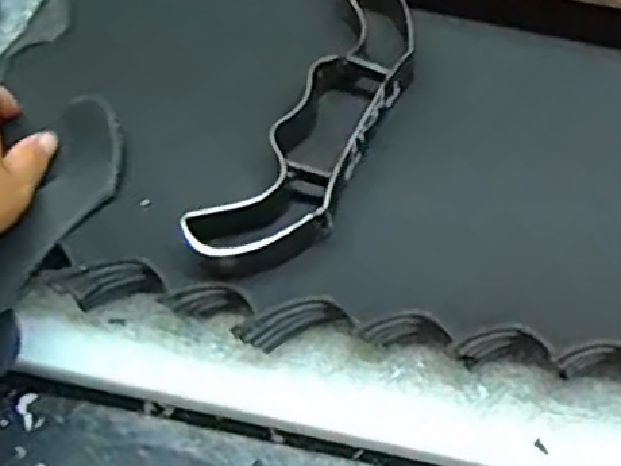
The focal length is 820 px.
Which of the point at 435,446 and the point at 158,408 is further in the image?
the point at 158,408

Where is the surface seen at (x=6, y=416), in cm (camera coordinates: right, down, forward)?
(-17.2, 10.9, 54.4)

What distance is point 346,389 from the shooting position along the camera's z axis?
496mm

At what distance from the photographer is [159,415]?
0.535m

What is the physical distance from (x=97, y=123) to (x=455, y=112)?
219 mm

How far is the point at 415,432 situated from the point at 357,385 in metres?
0.045

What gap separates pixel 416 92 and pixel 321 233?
11.7cm

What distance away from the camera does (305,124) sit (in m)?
0.545

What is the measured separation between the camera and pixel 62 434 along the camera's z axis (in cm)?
53.8

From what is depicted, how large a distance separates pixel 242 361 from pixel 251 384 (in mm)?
15

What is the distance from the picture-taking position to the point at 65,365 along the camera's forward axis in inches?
20.69

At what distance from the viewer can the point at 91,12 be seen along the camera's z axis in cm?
60.6

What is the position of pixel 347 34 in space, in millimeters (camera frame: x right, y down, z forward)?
(27, -131, 555)

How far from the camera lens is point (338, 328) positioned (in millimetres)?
505

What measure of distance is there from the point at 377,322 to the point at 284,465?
108 mm

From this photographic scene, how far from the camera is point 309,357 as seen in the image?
0.507m

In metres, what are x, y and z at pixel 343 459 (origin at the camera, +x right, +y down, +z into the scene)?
(0.022, 0.138, 0.507)

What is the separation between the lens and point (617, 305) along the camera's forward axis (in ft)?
2.109

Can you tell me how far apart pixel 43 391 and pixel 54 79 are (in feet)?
0.653
